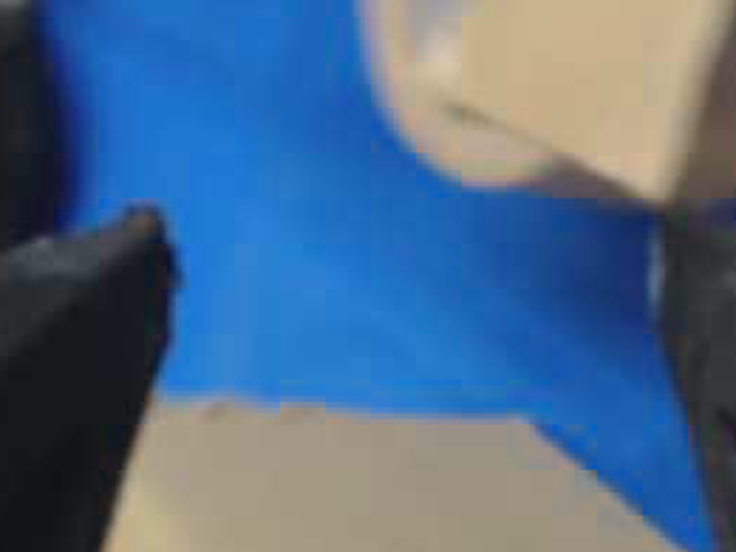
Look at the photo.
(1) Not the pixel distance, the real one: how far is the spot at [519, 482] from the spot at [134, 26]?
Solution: roughly 30.0 cm
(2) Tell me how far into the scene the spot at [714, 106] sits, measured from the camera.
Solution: roughly 30.5 cm
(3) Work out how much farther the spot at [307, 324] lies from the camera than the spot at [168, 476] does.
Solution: roughly 17.3 cm
